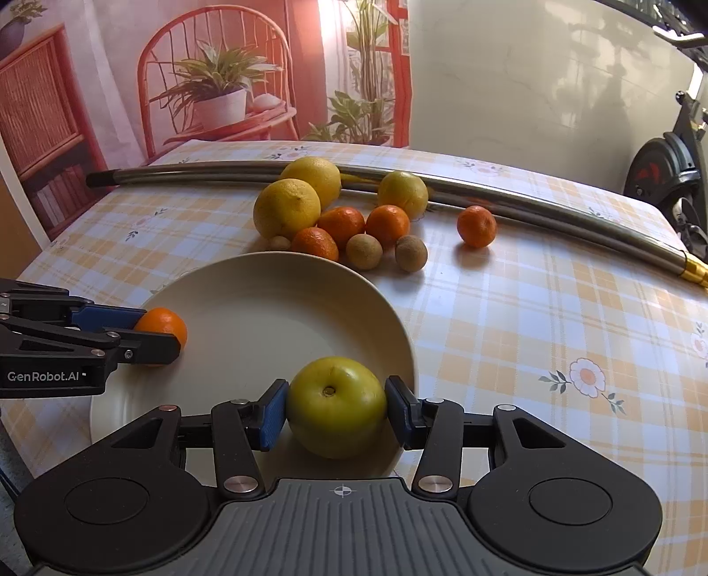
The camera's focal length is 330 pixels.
Operator: Comparing closeness to the camera, which of these claims is a mistake: the yellow-green fruit near <286, 207> is nearer or the green apple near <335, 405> is nearer?
Robot: the yellow-green fruit is nearer
Operator: Trimming the picture strip by strip from its top, does the green apple survive longer than the yellow-green fruit near <286, 207>?
Robot: yes
Operator: Flicking between left and right images of a stereo camera here, which would appear to jump less: the green apple or the yellow-green fruit near <286, 207>?
Robot: the yellow-green fruit
